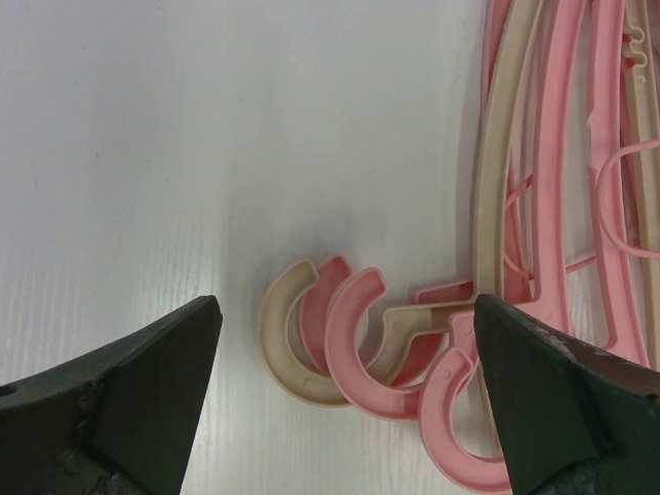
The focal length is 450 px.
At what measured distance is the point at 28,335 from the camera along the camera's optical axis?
221mm

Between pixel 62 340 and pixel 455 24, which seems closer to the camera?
pixel 62 340

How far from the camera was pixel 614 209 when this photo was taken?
0.23m

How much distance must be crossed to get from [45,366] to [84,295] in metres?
0.04

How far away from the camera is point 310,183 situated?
0.24 metres

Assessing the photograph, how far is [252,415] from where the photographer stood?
9.09 inches

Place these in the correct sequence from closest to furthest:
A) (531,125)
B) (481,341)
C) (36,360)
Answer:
1. (481,341)
2. (36,360)
3. (531,125)

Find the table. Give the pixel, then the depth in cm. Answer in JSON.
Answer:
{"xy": [63, 155], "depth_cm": 22.8}

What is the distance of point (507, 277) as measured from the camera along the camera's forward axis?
0.24m

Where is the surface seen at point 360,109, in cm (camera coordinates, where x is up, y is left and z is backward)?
(7.7, -1.7, -24.8)

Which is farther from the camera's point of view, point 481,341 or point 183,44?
point 183,44

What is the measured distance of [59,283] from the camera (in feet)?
0.73

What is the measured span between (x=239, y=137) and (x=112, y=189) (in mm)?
69

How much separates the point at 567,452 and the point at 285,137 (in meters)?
0.20

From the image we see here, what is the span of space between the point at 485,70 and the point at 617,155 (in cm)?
8.8

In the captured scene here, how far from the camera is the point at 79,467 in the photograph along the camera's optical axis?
74 millimetres

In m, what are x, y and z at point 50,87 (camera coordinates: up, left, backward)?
(0.081, 0.140, -0.229)

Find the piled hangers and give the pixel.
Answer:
(550, 206)

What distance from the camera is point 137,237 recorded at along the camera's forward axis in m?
0.23
